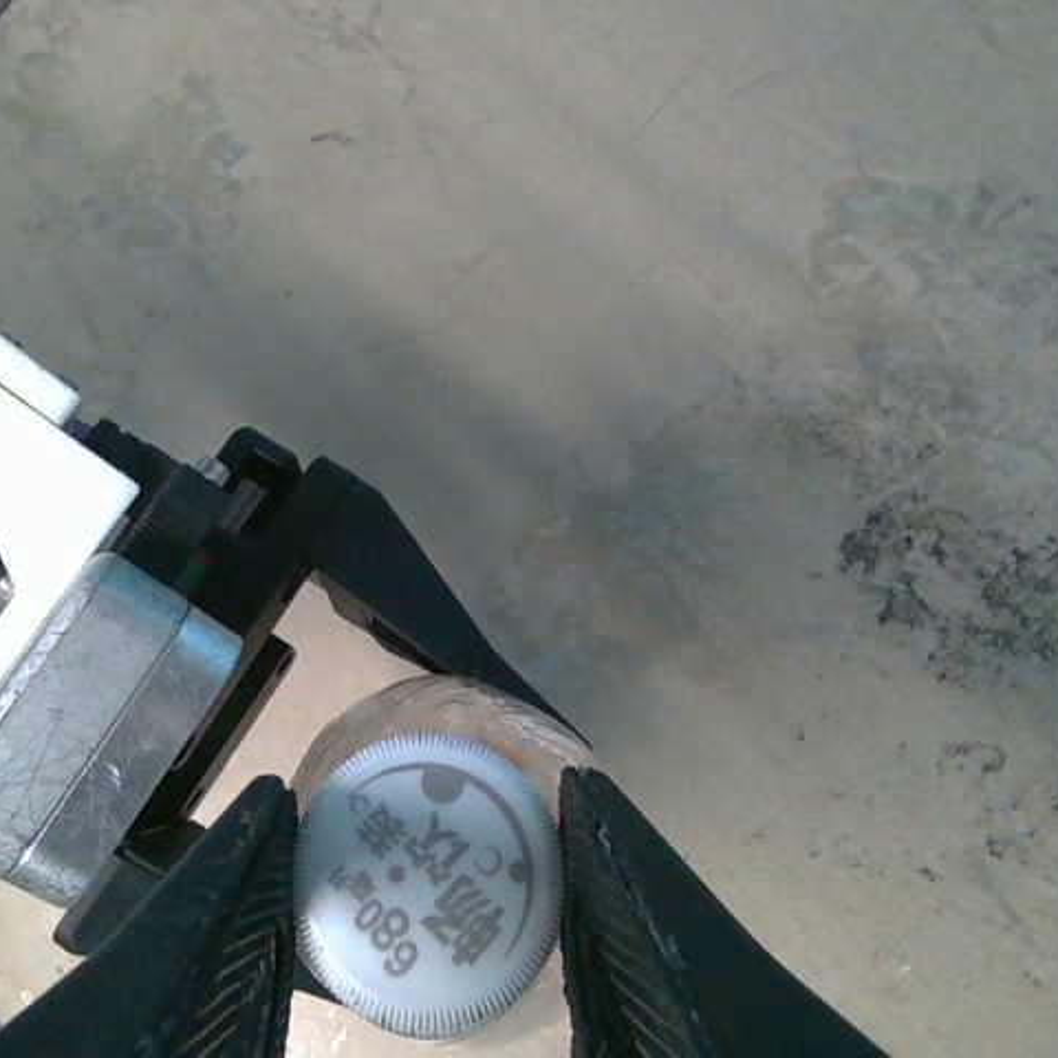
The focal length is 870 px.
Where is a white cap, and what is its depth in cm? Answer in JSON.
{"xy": [428, 869], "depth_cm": 9.0}
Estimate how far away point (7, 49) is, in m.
0.517
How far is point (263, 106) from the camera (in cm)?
47.2
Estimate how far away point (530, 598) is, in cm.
36.4
